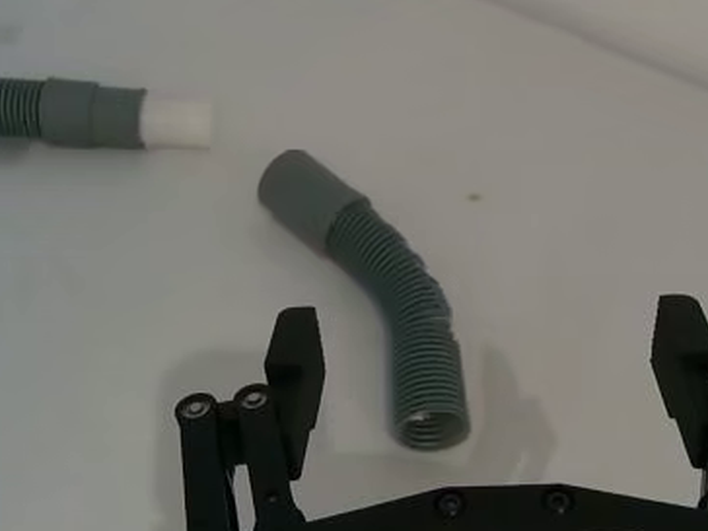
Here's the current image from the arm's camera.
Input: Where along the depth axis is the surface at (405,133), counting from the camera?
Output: About 33.9 centimeters
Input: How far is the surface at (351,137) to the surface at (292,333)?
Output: About 18.3 centimeters
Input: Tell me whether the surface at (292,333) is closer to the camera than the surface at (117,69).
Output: Yes
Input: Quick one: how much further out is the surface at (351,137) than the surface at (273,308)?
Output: About 5.8 centimeters
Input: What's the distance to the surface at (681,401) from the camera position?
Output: About 15.0 centimeters
